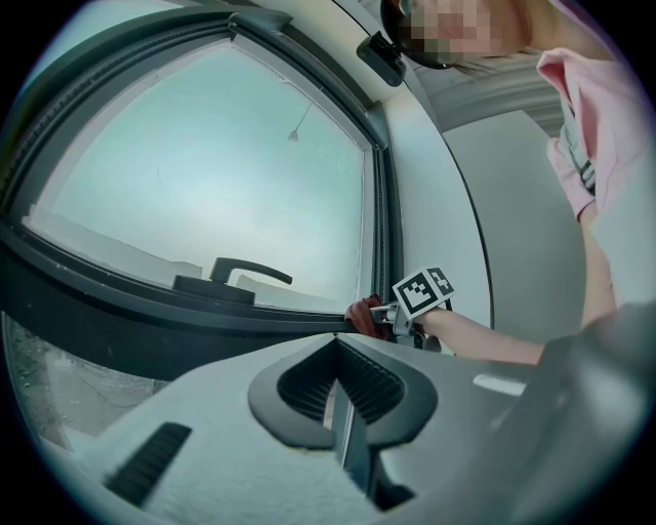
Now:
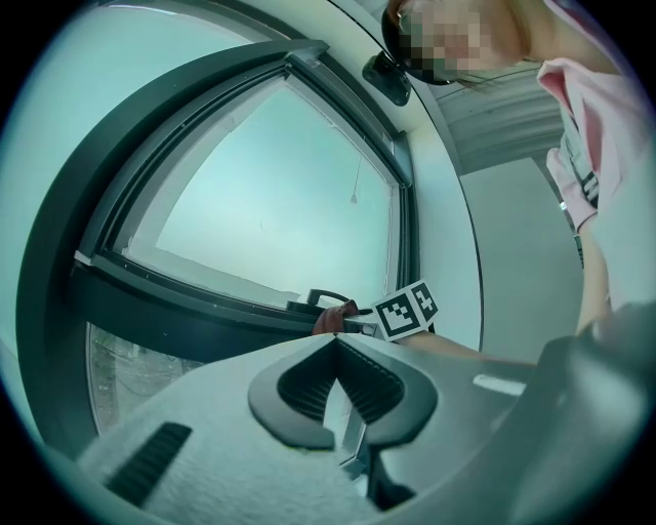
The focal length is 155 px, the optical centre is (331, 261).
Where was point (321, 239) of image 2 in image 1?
[251, 189]
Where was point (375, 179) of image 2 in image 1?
[341, 138]
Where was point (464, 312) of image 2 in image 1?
[466, 286]
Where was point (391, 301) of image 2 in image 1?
moved
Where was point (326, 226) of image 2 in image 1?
[261, 174]
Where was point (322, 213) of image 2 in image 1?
[257, 160]
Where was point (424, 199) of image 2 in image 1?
[403, 162]
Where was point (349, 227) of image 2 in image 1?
[299, 180]
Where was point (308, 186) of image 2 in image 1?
[239, 130]
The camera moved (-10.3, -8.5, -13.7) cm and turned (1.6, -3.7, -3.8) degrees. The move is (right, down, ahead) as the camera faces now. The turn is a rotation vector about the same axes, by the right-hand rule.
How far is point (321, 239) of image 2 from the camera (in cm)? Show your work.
In image 1: (251, 189)
Lens distortion: too large to triangulate
Estimated depth ≈ 42.5 cm
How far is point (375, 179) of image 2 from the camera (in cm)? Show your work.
In image 1: (341, 138)
Lens distortion: too large to triangulate
Estimated depth ≈ 67.1 cm
